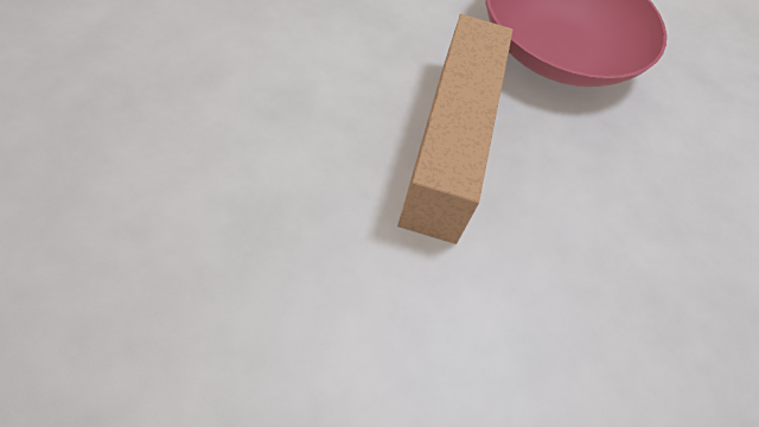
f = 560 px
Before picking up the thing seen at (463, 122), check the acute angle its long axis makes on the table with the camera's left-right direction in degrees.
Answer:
75
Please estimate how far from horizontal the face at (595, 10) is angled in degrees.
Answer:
38
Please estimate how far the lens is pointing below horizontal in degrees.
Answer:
57
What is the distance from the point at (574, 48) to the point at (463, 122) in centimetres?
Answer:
22.2
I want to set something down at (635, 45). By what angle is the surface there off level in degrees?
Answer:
46
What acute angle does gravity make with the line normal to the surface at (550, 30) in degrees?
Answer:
0
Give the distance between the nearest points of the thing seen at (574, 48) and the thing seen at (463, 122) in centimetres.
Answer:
0.5
